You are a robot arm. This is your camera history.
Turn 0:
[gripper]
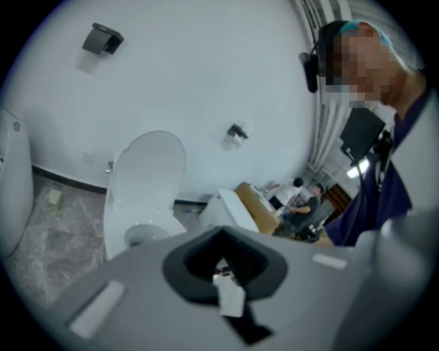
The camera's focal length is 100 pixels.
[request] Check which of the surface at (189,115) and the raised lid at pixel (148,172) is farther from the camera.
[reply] the surface at (189,115)
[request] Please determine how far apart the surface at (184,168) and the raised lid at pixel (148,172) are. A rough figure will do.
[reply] 18 cm
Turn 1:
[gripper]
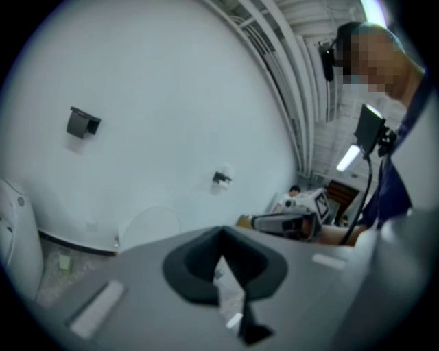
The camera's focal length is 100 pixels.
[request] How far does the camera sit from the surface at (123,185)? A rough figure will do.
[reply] 53 cm
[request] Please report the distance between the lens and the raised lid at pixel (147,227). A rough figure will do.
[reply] 43 cm
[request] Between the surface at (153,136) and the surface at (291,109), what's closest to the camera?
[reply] the surface at (153,136)
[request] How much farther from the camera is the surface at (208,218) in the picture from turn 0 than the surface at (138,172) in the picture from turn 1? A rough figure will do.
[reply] 55 cm
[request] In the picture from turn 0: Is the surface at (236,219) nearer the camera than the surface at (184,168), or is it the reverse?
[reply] the surface at (184,168)
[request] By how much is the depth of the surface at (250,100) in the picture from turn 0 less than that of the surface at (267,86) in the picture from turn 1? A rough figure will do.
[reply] 31 cm
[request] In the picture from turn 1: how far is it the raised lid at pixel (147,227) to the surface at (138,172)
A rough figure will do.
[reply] 36 cm
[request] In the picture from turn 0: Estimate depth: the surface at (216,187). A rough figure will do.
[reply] 135 cm
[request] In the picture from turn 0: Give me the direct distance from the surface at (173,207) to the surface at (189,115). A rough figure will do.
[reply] 97 cm
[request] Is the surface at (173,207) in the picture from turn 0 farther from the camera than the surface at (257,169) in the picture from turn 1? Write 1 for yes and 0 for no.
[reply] 0
